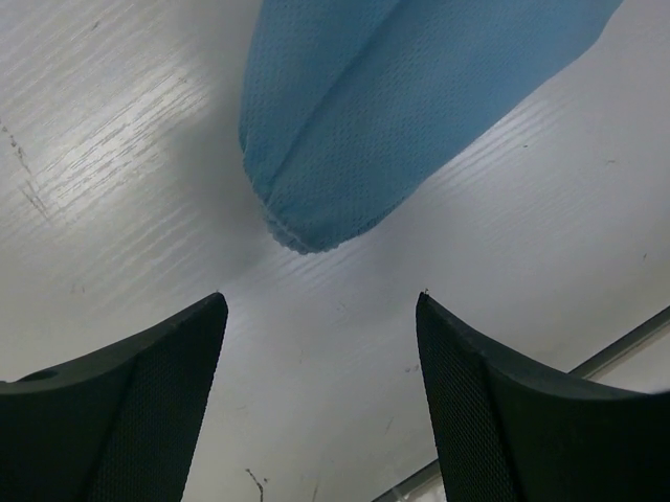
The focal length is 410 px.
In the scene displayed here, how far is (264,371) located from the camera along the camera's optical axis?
222 mm

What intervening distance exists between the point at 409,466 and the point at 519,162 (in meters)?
0.210

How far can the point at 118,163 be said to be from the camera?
16.6cm

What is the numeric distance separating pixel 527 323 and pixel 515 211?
0.077 meters

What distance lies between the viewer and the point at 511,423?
0.067m

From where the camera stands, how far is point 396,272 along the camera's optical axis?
216 millimetres

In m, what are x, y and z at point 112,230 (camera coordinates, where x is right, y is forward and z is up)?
(-0.096, 0.176, 0.010)

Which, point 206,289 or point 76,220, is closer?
point 76,220

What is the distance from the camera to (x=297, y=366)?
8.90 inches

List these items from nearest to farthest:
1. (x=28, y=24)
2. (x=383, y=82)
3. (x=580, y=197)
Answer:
1. (x=383, y=82)
2. (x=28, y=24)
3. (x=580, y=197)

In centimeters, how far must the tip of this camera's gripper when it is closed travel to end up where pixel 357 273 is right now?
6.5

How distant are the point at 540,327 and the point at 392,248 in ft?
0.395

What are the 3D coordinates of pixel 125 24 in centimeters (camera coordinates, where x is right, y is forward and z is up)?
(-7.7, 14.9, 8.4)

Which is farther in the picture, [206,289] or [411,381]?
[411,381]

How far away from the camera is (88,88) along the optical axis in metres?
0.154

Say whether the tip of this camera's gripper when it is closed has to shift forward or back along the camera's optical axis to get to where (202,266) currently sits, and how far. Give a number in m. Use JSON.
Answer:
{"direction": "forward", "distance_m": 0.042}

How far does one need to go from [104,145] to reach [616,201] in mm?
261

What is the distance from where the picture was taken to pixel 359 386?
0.793ft

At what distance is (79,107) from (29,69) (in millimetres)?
19

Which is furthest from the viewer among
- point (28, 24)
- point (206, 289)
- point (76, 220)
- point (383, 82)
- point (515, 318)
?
point (515, 318)

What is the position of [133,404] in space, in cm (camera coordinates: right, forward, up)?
(-4.1, 8.3, -3.0)

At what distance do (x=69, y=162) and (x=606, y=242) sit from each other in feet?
0.918

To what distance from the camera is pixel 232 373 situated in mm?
218

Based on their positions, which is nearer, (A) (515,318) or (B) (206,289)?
(B) (206,289)

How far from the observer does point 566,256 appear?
0.239 metres

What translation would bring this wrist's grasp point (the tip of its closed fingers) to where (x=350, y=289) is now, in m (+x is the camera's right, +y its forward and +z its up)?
(0.014, 0.065, -0.001)

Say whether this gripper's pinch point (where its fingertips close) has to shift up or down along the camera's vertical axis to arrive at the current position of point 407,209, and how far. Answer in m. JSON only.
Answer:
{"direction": "up", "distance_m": 0.039}
